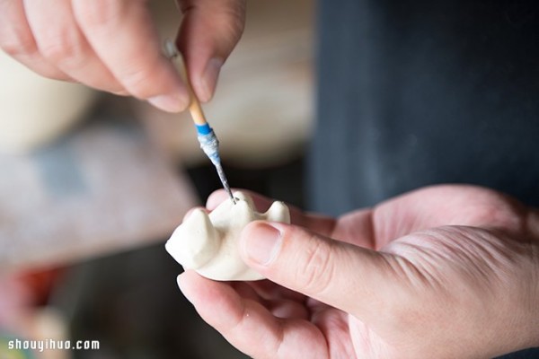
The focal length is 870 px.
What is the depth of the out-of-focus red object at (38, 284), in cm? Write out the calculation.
Endpoints: (18, 276), (61, 276)
Physical size ≈ 3.1 cm
Size in the image = 61 - 18 = 43 px
Distance from the camera = focal length · physical size / size in the image = 870 · 3.1 / 43 = 62.7 cm
